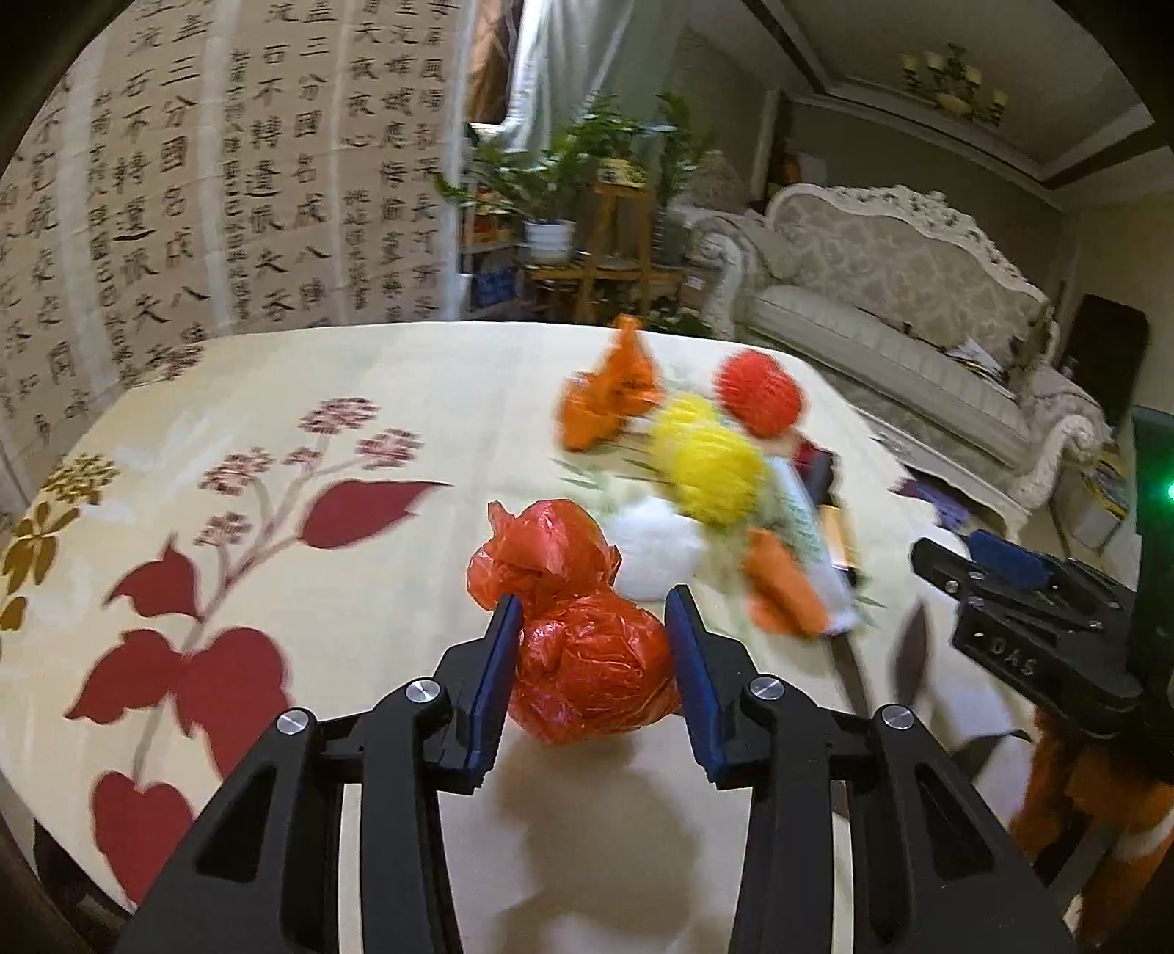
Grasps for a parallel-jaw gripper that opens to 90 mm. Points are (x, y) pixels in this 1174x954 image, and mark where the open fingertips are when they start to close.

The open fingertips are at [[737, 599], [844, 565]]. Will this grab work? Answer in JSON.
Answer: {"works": false, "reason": "off_balance"}

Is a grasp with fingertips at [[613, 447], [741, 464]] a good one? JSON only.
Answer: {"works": true}

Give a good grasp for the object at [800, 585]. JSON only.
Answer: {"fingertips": [[723, 557], [856, 554]]}

